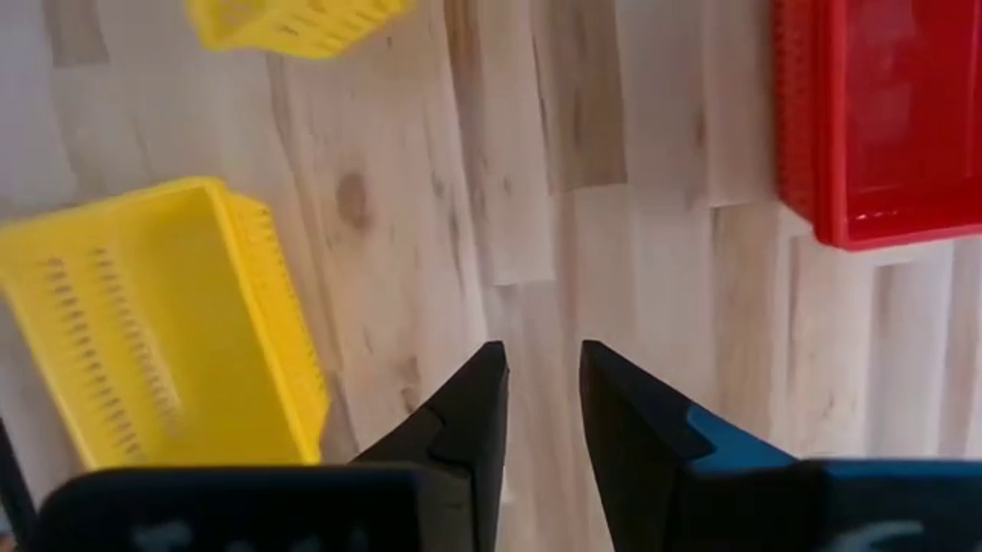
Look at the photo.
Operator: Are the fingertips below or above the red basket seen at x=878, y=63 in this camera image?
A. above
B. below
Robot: B
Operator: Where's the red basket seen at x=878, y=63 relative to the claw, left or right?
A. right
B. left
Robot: A
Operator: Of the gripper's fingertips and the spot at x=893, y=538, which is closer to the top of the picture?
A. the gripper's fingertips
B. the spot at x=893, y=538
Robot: A
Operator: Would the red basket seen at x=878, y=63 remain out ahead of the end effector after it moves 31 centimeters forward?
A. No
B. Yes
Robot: A
